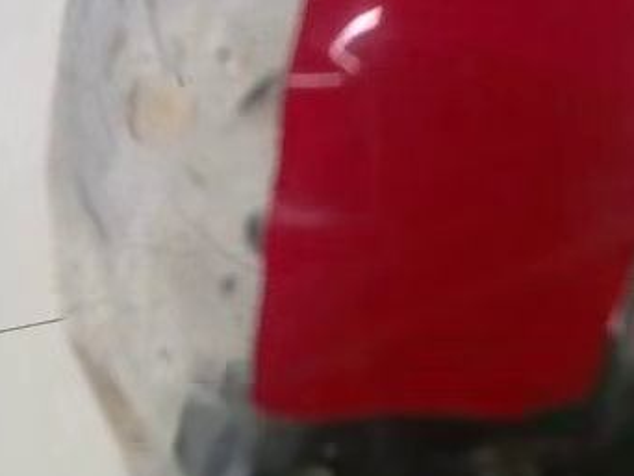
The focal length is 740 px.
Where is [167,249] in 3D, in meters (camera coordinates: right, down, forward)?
(-0.032, 0.002, 0.163)

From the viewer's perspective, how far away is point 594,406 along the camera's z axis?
9.0 centimetres

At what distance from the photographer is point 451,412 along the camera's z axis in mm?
96

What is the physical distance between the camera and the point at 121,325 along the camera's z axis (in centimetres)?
16.8

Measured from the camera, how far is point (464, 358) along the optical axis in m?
0.115

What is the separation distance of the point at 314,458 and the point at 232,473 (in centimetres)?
1.1

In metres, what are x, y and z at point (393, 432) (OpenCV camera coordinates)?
(0.009, 0.022, 0.082)

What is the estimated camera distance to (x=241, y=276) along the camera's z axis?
0.148 m

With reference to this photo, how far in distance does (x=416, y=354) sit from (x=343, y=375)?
12 millimetres

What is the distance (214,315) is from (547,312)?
0.060m

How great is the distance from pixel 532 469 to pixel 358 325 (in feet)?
0.196

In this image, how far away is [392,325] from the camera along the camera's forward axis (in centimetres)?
12.4

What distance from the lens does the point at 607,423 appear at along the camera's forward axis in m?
0.082

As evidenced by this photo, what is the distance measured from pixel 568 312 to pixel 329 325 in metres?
0.041

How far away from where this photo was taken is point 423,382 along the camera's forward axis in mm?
114

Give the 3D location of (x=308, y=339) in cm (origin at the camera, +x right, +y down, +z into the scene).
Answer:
(-0.1, 1.7, 12.7)

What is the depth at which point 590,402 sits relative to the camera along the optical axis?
94 mm
